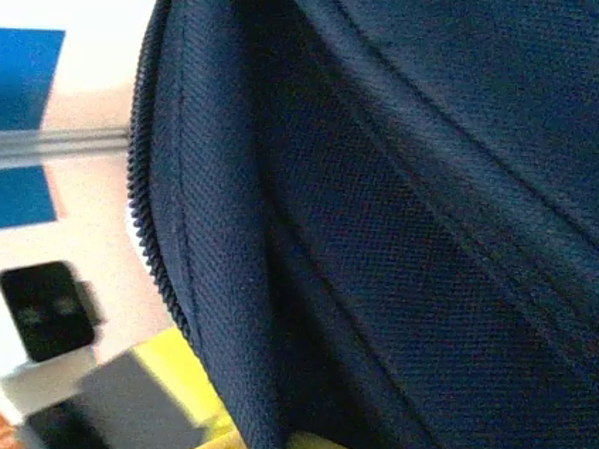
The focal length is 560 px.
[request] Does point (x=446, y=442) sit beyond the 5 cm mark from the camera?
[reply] Yes
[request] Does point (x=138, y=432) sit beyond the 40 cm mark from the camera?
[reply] No
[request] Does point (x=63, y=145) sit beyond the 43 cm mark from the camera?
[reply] Yes
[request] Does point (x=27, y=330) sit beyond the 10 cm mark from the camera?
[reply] Yes
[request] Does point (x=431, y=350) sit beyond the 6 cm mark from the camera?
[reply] Yes
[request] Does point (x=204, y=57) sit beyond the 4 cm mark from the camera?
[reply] Yes
